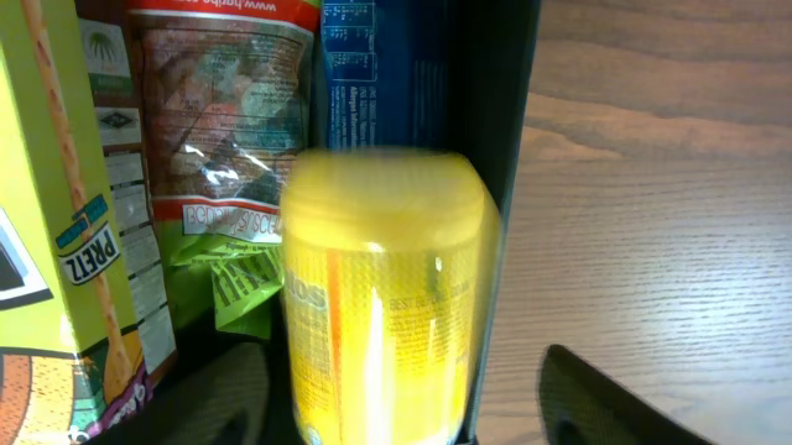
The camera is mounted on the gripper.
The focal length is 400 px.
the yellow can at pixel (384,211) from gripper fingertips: 3.6 cm
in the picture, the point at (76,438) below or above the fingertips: below
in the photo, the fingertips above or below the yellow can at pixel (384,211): below
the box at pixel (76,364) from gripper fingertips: 8.2 cm
